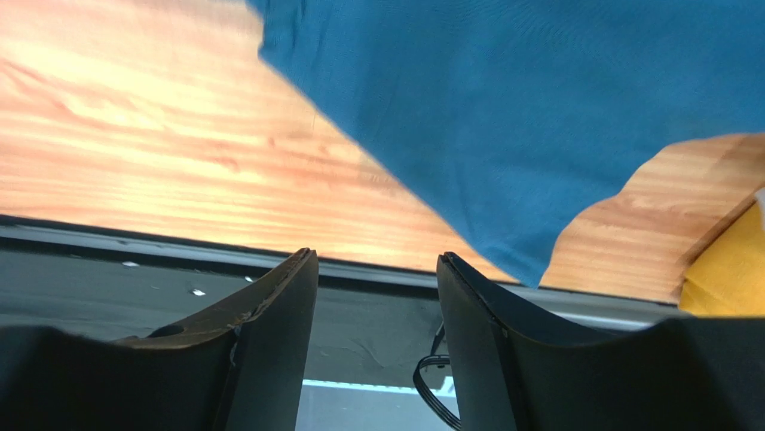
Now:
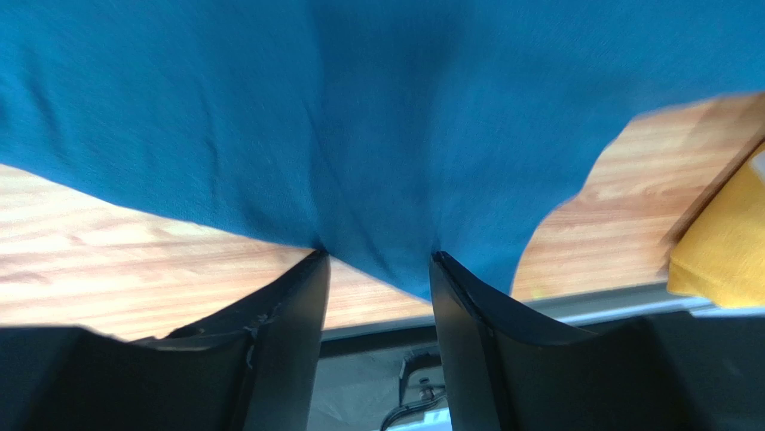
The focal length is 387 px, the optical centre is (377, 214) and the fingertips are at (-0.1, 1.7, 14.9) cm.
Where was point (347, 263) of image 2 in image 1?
[435, 209]
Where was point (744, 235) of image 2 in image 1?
[746, 258]
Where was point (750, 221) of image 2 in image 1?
[752, 247]
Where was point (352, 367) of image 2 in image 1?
[401, 311]
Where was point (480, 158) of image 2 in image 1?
[549, 151]
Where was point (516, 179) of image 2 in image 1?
[572, 171]
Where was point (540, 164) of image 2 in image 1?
[592, 165]
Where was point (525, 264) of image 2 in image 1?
[562, 250]
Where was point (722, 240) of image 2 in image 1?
[728, 262]
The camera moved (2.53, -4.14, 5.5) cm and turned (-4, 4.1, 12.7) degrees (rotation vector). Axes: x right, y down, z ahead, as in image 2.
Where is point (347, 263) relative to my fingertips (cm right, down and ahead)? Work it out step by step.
Same point in image 1: (435, 209)
Lens distortion: small
Without the rotation = (435, 209) rotated by (4, -4.1, -12.7) degrees = (402, 173)
Disparity in y = 173 - 263 = -90 px
Pixels from centre = 173 - 214 = -41 px
Depth = (focal length * move down - pixels from centre * move ahead) / disparity = (387 * (-4.14) - (-41) * 5.5) / (-90) = (-1602.18 - (-225.5)) / (-90) = -1376.68 / (-90) = 15.3 cm
Right of the camera = (x - centre x) * depth / focal length = (347 - 377) * 15.3 / 387 = -1.2 cm
Down from the camera = (y - centre y) * depth / focal length = (263 - 214) * 15.3 / 387 = 1.9 cm
Offset = (right, down, depth) - fingertips = (-1.2, 1.9, 15.3) - (-0.1, 1.7, 14.9) = (-1.1, 0.2, 0.4) cm
Between the fingers? yes
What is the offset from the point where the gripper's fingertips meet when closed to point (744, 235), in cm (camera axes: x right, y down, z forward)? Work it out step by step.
Same point in image 1: (746, 258)
Lens distortion: small
Without the rotation = (746, 258) rotated by (4, -4.1, -12.7) degrees = (695, 155)
Disparity in y = 155 - 235 = -80 px
Pixels from centre = 155 - 214 = -59 px
Depth = (focal length * move down - pixels from centre * move ahead) / disparity = (387 * (-4.14) - (-59) * 5.5) / (-80) = (-1602.18 - (-324.5)) / (-80) = -1277.68 / (-80) = 16.0 cm
Right of the camera ≈ 15.4 cm
Down from the camera ≈ 0.9 cm
Offset = (right, down, depth) - fingertips = (15.4, 0.9, 16.0) - (-0.1, 1.7, 14.9) = (15.5, -0.8, 1.1) cm
Between the fingers? no
